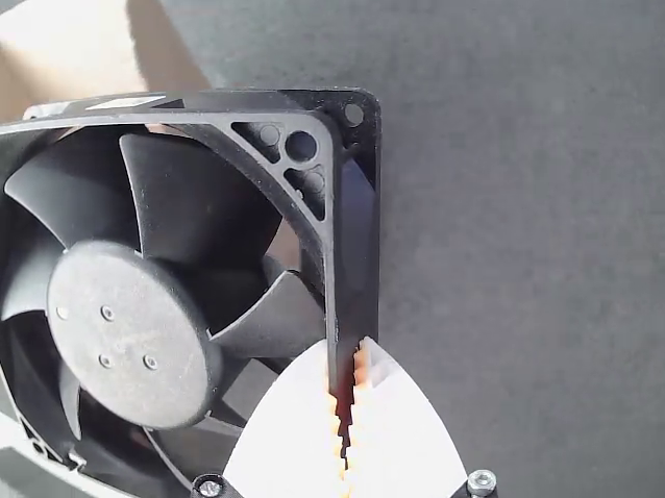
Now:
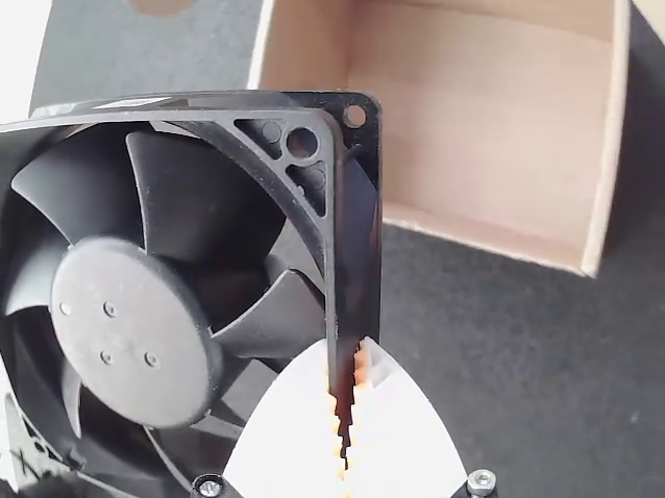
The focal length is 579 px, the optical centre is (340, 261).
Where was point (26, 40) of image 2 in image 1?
out of view
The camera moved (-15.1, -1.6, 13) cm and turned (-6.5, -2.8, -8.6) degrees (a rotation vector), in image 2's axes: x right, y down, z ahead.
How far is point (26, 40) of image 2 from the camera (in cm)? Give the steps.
In image 1: out of view, so can't triangulate
Depth by eye ≈ 52.6 cm
